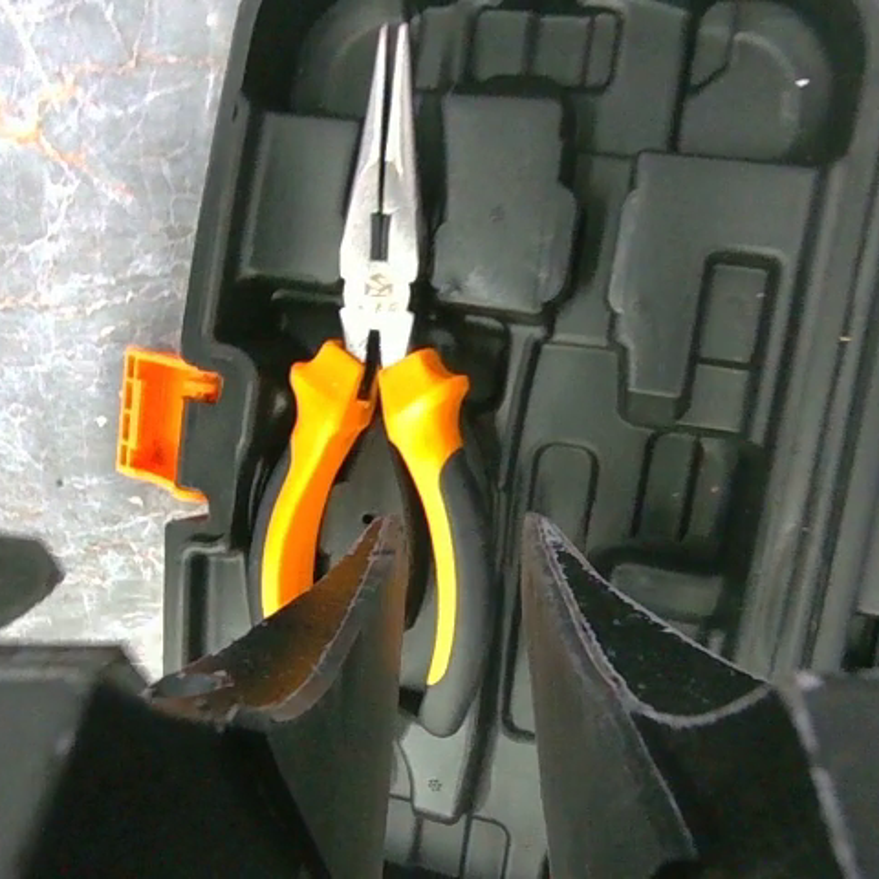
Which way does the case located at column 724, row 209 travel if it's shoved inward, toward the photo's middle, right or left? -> left
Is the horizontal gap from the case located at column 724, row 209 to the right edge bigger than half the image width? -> no
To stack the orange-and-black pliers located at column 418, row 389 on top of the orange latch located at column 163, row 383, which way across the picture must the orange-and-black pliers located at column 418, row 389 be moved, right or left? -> left
